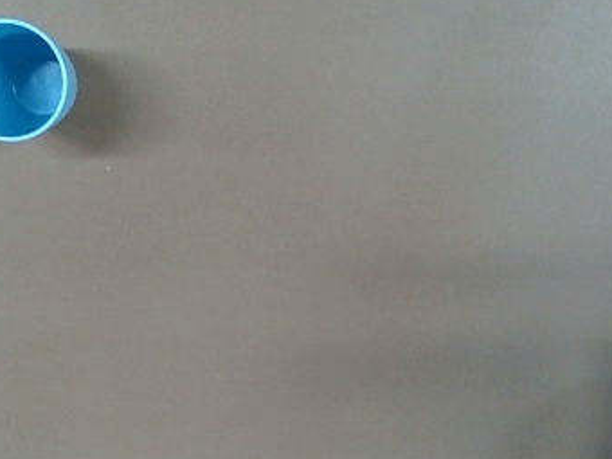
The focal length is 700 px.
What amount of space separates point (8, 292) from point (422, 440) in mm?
394

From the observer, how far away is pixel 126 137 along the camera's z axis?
22.07 inches

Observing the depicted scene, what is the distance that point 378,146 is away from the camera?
593 millimetres

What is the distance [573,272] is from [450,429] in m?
0.175

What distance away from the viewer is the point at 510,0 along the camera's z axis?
23.15 inches

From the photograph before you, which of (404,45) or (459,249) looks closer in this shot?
(404,45)

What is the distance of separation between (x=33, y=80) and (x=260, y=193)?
0.205 meters

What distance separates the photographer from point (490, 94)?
599 millimetres

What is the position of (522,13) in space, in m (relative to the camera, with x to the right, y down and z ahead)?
(0.170, -0.171, 0.591)

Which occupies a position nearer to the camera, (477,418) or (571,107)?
(571,107)

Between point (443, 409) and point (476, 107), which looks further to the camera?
point (443, 409)

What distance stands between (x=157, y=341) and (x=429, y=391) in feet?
0.814

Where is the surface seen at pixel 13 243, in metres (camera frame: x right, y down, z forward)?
(-0.246, 0.012, 0.561)

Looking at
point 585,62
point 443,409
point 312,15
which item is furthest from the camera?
point 443,409

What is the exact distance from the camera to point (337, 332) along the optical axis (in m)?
0.617

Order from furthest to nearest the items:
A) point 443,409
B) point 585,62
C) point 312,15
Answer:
point 443,409 > point 585,62 > point 312,15

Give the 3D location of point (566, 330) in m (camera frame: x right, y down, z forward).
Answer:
(0.228, 0.090, 0.648)

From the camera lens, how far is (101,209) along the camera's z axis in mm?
568

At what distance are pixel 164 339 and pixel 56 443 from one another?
14.1cm

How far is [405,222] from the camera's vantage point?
1.996ft

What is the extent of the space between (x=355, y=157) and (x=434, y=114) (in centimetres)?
7.3

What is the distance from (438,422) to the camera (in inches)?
25.48

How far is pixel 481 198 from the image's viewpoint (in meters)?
0.614
